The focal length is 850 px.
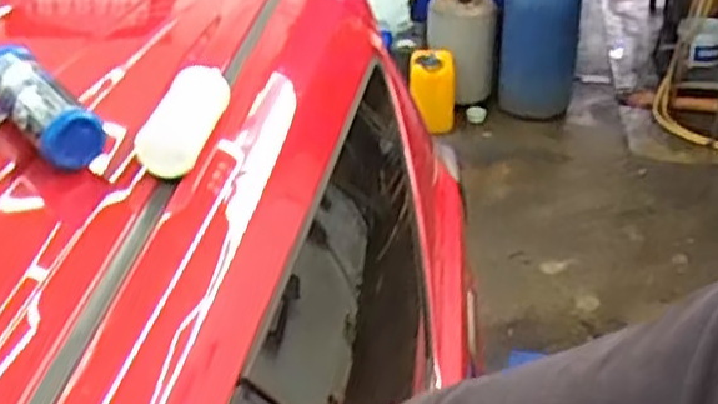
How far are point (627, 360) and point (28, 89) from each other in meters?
0.755

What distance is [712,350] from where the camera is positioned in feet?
0.820

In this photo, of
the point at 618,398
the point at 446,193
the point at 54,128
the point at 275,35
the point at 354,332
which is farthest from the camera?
the point at 354,332

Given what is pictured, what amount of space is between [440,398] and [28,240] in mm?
666

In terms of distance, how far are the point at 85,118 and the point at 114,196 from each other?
91 mm

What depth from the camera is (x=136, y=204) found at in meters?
0.871

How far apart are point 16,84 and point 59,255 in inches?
7.40

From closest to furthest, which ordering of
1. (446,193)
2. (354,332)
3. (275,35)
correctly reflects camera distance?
(446,193) < (275,35) < (354,332)

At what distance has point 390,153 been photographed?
9.570 ft

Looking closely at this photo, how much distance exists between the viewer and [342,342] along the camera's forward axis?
2.811 meters

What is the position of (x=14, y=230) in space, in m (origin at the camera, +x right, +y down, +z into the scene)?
(-0.358, 0.030, 0.896)

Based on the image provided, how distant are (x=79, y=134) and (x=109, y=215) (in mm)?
89

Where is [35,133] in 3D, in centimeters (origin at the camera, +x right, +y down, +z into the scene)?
(-31.9, -6.8, 84.9)

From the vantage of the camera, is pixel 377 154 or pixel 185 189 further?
pixel 377 154

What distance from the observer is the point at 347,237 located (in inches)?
117.22

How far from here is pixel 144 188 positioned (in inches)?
34.04

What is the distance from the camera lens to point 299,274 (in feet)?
8.887

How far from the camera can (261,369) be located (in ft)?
9.034

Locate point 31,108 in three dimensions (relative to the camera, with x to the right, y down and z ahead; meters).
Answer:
(-0.326, -0.094, 0.859)

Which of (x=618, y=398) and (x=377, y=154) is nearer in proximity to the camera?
(x=618, y=398)

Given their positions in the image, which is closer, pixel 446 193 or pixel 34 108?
pixel 34 108

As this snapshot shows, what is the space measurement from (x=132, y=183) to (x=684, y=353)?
690 millimetres

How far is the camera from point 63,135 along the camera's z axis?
32.46 inches
